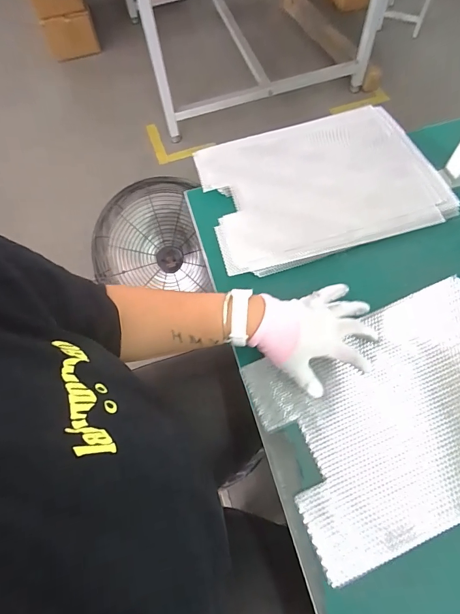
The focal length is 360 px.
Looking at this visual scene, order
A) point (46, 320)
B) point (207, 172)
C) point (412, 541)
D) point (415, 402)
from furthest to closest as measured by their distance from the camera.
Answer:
point (207, 172) → point (415, 402) → point (412, 541) → point (46, 320)

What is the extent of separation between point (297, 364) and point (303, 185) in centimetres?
30.4

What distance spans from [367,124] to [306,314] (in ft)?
1.290

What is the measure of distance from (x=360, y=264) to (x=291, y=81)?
1.452m

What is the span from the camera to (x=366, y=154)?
595 millimetres

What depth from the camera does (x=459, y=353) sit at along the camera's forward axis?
18.31 inches

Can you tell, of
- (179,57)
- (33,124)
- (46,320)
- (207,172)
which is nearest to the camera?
(46,320)

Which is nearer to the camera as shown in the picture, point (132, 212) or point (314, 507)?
point (314, 507)

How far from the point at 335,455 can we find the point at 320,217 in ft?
1.101

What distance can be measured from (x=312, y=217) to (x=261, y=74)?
4.604ft

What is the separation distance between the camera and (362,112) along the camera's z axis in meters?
0.640

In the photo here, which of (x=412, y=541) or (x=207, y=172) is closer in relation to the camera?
(x=412, y=541)

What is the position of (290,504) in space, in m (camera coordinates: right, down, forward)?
(0.070, 0.225, 0.416)

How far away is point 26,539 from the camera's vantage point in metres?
0.189

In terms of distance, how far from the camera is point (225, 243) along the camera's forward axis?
0.547 m

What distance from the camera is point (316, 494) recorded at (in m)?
0.413

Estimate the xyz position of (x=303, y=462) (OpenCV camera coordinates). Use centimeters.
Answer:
(8.9, 18.6, 43.4)

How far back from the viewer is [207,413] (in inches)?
22.59

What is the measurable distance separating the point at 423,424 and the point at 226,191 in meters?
0.442

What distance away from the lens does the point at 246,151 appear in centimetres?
62.1

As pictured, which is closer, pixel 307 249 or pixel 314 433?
pixel 314 433

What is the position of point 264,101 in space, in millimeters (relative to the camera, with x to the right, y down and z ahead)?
(159, -933, 1643)

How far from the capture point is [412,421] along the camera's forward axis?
443 millimetres
